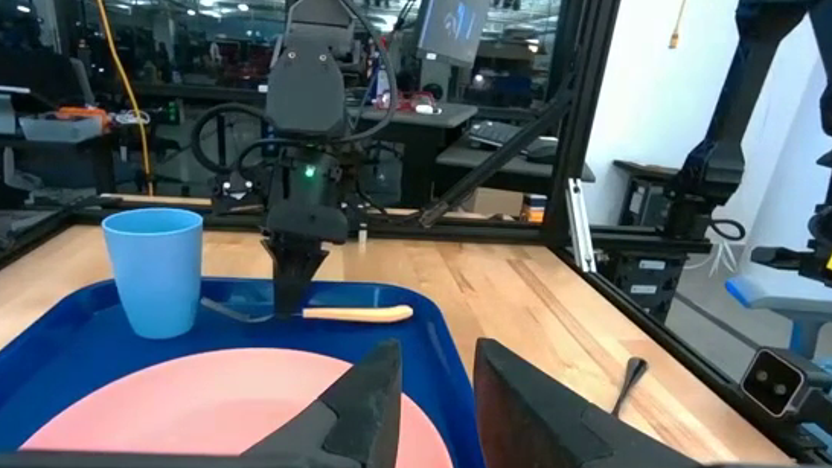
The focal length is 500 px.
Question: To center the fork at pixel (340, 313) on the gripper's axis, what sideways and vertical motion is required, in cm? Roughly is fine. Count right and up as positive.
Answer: -6, -15

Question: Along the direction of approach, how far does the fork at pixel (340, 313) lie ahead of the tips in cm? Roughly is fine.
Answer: 36

